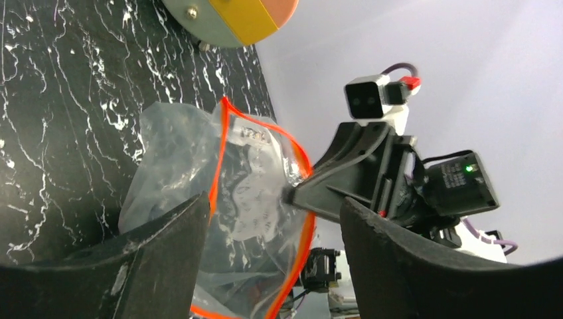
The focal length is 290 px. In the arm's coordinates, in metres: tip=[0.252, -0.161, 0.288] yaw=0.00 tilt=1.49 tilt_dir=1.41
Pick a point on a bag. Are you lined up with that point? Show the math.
Bag: pixel (224, 153)
Going straight down, the gripper lands at: (15, 250)
Offset right in the picture ≈ 0.016 m
Offset up in the picture ≈ 0.050 m
Picture right, in the arm's axes = (cos(yaw), sin(yaw)) = (cos(0.00), sin(0.00)) = (1.000, 0.000)
Picture up, in the arm's axes = (-sin(yaw), cos(yaw)) = (0.000, 1.000)
Move = offset right × picture right + offset up × picture up = 0.016 × (1.000, 0.000) + 0.050 × (0.000, 1.000) = (0.016, 0.050) m
New position = tip + move = (0.252, -0.161) + (0.016, 0.050) = (0.268, -0.111) m
Length of the move = √(0.016² + 0.050²) = 0.052 m
Lined up (within 0.02 m)? 0.052 ≥ 0.02, so no
